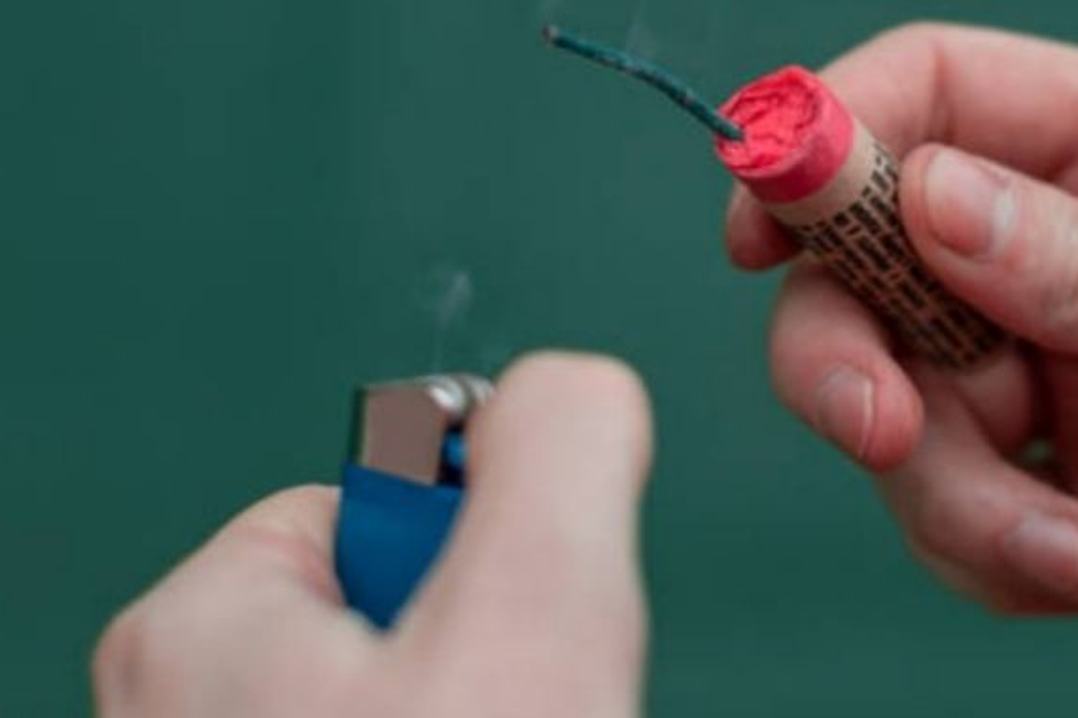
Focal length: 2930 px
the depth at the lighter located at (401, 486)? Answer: About 0.398m from the camera.
